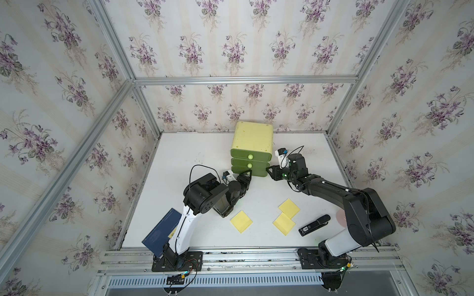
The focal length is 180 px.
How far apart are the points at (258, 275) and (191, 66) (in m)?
1.010
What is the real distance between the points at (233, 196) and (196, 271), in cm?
32.4
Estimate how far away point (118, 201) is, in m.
0.864
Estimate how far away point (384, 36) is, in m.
0.796
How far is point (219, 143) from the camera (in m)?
1.240
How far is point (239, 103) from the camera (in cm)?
111.1
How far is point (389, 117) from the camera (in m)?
0.824
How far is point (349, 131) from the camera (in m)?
1.093
